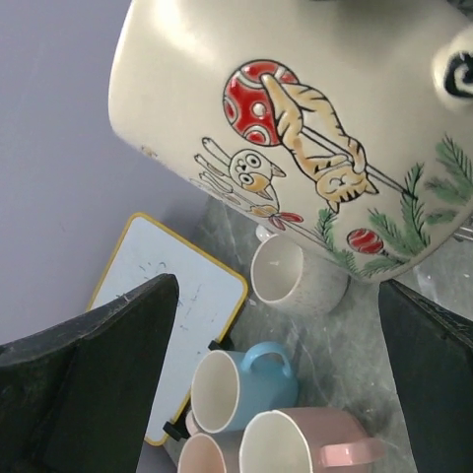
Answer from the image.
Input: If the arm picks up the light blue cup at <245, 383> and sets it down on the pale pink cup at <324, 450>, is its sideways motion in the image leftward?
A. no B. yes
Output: A.
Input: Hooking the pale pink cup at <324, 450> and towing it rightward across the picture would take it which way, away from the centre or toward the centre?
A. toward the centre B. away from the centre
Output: B.
